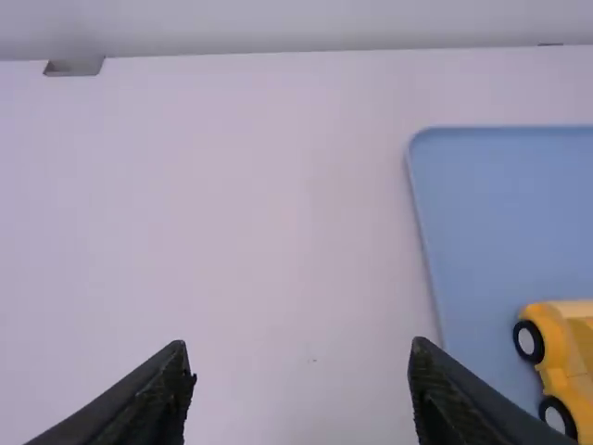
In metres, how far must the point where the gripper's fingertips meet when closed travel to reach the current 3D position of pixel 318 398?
0.17

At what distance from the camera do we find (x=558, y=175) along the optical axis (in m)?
0.33

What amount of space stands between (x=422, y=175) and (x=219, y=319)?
0.21 meters

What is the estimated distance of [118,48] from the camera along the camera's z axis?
442 mm

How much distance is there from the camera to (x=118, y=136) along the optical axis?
36.4 cm

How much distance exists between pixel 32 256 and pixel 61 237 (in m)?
0.03

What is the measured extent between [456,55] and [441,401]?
0.45 m

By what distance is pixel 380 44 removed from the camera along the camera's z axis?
446mm

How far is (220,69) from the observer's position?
0.41m

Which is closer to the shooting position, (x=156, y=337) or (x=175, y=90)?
(x=156, y=337)

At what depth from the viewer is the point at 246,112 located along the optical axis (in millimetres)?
378

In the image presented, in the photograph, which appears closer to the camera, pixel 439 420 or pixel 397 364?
pixel 439 420

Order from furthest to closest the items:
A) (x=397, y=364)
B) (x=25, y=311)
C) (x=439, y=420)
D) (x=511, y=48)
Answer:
(x=511, y=48)
(x=25, y=311)
(x=397, y=364)
(x=439, y=420)

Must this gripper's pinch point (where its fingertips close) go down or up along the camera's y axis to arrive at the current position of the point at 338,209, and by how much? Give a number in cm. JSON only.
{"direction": "up", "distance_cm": 5.0}

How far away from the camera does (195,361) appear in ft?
0.84

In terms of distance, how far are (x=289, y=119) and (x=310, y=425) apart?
27.6 centimetres

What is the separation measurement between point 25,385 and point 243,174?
227 mm

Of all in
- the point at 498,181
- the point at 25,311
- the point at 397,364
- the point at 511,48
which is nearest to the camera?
the point at 397,364

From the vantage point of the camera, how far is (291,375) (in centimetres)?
25.0

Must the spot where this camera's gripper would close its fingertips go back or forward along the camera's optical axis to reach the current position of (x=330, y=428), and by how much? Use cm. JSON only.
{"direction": "forward", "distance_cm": 13.9}

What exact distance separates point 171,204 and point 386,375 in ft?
0.73

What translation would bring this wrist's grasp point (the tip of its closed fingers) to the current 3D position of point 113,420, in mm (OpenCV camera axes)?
(-31, -3, -36)

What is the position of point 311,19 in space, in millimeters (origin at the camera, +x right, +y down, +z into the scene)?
(16, -239, 415)

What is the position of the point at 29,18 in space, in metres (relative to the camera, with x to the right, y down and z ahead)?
(-0.305, -0.237, 0.410)

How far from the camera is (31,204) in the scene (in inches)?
12.75

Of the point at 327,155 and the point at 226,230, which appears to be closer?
the point at 226,230

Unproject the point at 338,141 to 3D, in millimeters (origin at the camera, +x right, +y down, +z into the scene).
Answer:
(40, -84, 356)
